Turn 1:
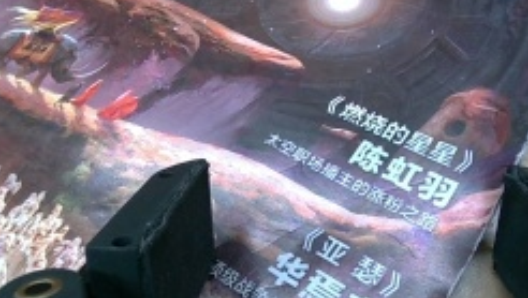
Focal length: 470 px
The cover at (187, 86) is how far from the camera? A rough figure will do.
Around 5 in
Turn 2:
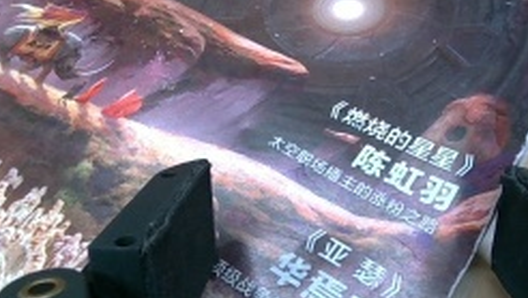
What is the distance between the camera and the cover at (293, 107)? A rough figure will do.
Around 4 in
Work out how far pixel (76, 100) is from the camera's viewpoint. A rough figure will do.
Around 5 in
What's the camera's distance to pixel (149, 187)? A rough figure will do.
Around 3 in
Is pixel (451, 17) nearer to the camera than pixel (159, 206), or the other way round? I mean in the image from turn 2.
Pixel (159, 206)
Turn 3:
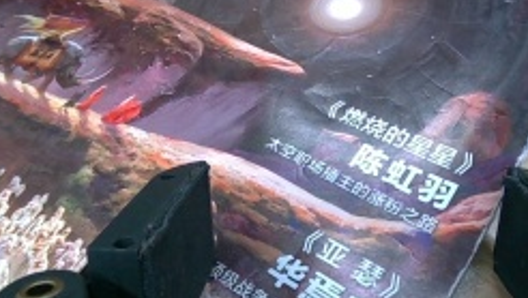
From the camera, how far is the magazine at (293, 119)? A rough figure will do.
Around 4 in
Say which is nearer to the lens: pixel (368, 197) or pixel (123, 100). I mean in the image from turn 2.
Pixel (368, 197)
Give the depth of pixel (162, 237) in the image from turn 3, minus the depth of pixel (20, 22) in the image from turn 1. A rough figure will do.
-4 in
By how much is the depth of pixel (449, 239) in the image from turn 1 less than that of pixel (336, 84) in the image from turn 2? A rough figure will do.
1 in
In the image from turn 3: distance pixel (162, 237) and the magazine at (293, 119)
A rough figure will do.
Around 2 in
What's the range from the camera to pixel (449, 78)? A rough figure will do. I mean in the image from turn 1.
Around 4 in
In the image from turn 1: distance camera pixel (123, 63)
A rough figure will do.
Around 5 in
